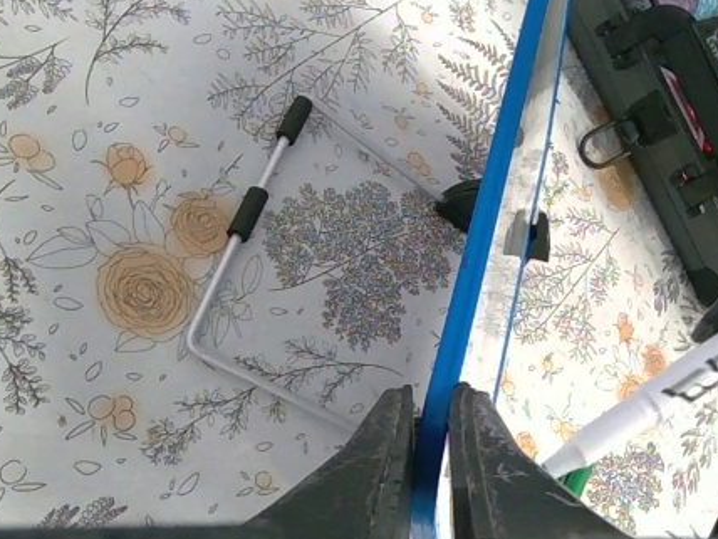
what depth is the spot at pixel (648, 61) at 504 mm
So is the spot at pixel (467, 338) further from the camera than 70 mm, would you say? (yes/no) yes
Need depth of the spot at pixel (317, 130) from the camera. 389 mm
